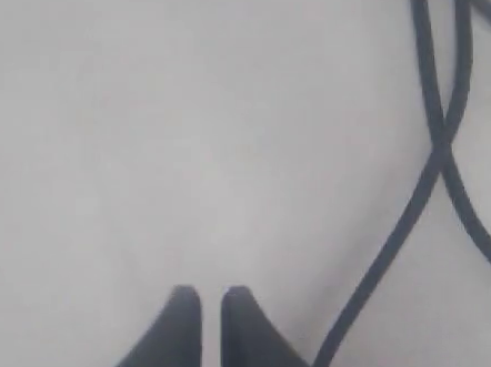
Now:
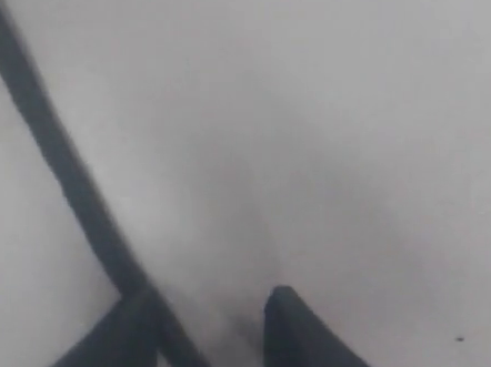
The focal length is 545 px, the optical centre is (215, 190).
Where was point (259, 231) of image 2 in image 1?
out of view
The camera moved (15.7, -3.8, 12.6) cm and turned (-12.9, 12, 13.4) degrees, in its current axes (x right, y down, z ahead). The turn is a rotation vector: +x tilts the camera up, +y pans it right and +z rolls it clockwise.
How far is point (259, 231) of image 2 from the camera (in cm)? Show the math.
Same point in image 1: out of view, so can't triangulate
Estimated depth ≈ 12.8 cm
